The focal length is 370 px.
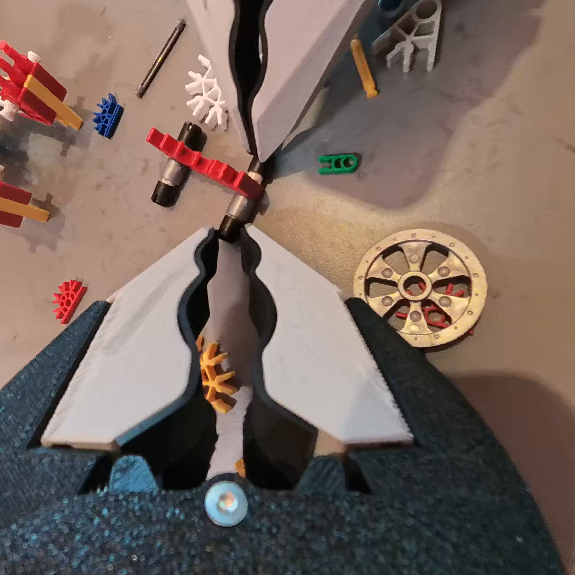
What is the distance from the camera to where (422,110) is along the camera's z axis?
13.6 cm

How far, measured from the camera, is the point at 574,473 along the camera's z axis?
0.401 feet

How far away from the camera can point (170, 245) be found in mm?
162

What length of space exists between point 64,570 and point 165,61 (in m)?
0.193

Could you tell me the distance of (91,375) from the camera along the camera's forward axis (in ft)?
0.231

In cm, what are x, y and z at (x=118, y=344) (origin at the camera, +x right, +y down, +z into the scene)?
(-3.8, 1.3, 7.8)

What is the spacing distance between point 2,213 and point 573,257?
221mm

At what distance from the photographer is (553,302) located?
125mm

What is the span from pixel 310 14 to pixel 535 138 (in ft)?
0.271

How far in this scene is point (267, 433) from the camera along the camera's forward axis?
0.250ft

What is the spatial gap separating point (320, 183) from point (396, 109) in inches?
1.45

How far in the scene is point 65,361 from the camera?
0.072 meters

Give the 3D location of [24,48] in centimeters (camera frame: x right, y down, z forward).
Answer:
(-16.0, -14.5, 19.4)

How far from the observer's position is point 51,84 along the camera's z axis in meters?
0.154

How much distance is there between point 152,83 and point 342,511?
0.189 metres

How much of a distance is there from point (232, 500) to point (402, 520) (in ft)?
0.075

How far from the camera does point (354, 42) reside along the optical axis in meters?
0.140

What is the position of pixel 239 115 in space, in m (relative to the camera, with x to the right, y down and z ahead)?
(-0.018, -0.060, 0.124)
